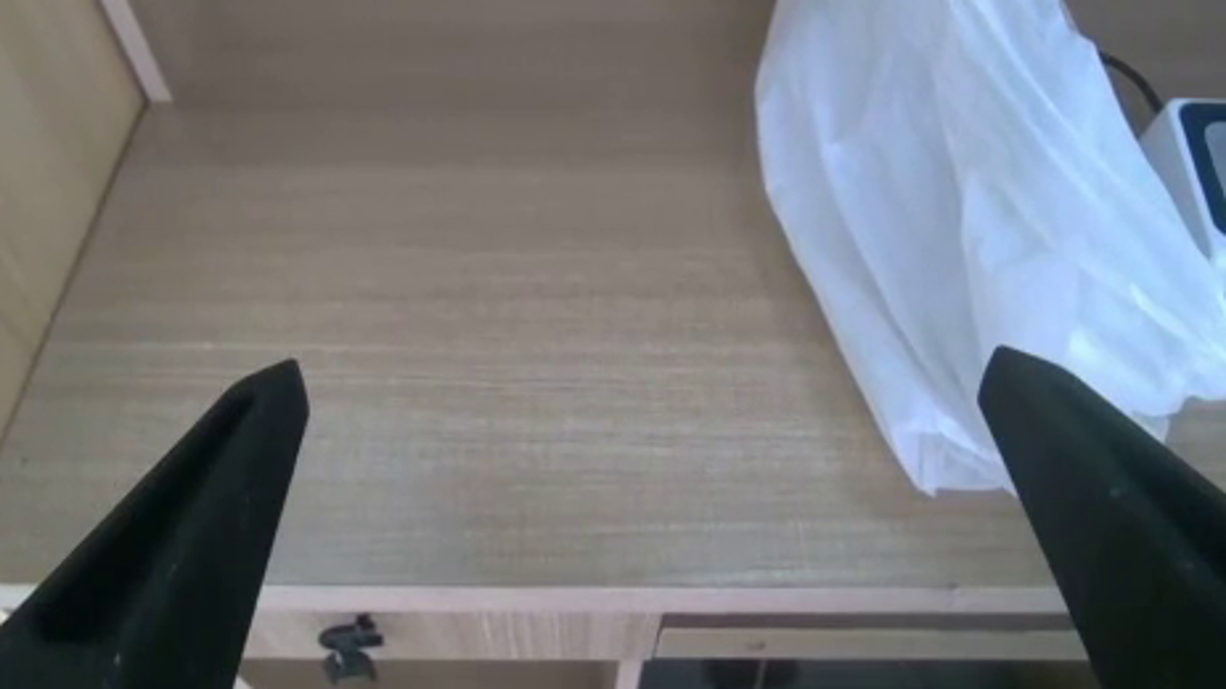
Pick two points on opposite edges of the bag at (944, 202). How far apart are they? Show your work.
Actual size ≈ 13.9 cm
Opposite edges: (803, 273), (1121, 114)
Size in pixels = √((1121 - 803)² + (273 - 114)²) = 356 px
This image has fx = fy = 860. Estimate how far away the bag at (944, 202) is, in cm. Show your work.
Depth = focal length · actual size / size in pixels = 860 · 13.9 / 356 = 33.6 cm
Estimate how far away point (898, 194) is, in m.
0.376
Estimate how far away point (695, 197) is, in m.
0.484
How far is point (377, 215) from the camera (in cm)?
47.3
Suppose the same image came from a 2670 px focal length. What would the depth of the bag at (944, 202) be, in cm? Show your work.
Depth = focal length · actual size / size in pixels = 2670 · 13.9 / 356 = 104.2 cm
